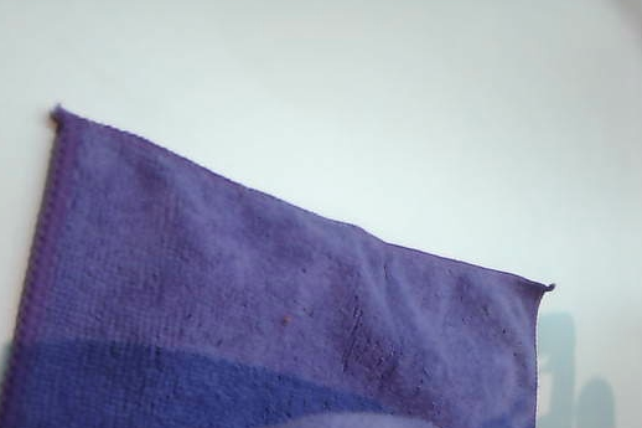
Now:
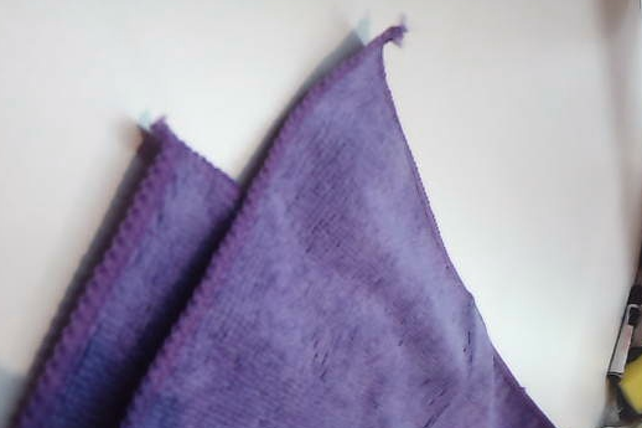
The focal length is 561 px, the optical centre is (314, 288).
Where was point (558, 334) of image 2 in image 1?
[608, 219]
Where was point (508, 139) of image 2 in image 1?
[453, 46]
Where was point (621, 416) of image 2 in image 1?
out of view
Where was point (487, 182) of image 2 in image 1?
[440, 91]
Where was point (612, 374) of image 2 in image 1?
out of view
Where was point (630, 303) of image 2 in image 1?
out of view
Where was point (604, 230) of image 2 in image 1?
[641, 105]
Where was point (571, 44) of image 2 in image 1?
out of view
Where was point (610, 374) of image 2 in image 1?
out of view
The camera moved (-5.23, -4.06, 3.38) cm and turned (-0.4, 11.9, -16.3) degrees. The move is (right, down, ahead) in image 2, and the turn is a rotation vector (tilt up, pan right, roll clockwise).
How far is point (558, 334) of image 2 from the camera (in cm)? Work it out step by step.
Same point in image 1: (608, 219)
Lens distortion: small
With the camera's turn undone = (608, 219) rotated by (0.4, -11.9, 16.3) degrees = (481, 284)
Disparity in x = 481 - 558 = -77 px
Pixels from centre = 481 - 314 = 167 px
Depth = (focal length × move right - pixels from centre × move ahead) / disparity = (561 × (-5.23) - 167 × 3.38) / (-77) = (-2934.03 - 564.46) / (-77) = -3498.49 / (-77) = 45.4 cm
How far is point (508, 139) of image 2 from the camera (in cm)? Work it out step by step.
Same point in image 1: (453, 46)
Lens distortion: small
With the camera's turn undone = (453, 46) rotated by (0.4, -11.9, 16.3) degrees = (395, 82)
Disparity in x = 395 - 508 = -113 px
Pixels from centre = 395 - 314 = 81 px
Depth = (focal length × move right - pixels from centre × move ahead) / disparity = (561 × (-5.23) - 81 × 3.38) / (-113) = (-2934.03 - 273.78) / (-113) = -3207.81 / (-113) = 28.4 cm
